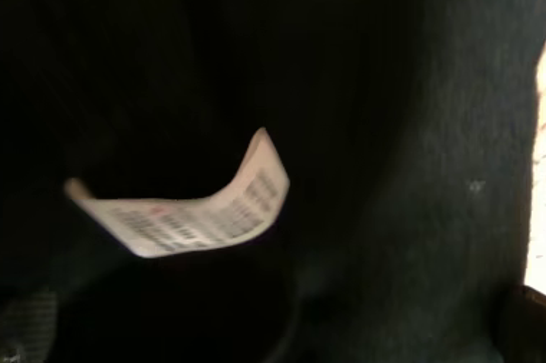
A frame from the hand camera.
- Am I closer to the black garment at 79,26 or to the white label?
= white label
